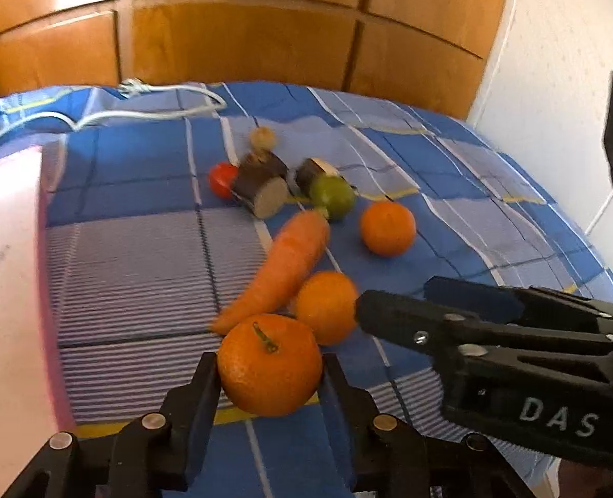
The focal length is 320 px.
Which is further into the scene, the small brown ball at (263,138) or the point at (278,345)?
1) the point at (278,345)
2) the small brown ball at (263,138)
2
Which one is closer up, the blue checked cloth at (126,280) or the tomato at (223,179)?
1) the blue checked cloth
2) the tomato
1
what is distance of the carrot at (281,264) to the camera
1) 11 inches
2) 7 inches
2
